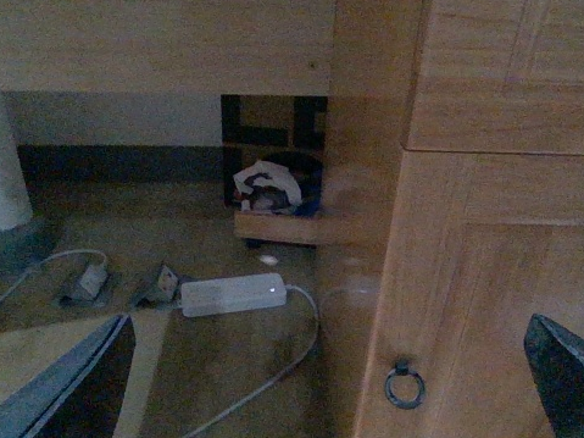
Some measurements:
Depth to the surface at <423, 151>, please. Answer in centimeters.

approximately 38.7 cm

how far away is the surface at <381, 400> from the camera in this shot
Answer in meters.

approximately 0.544 m

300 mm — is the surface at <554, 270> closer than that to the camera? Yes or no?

no

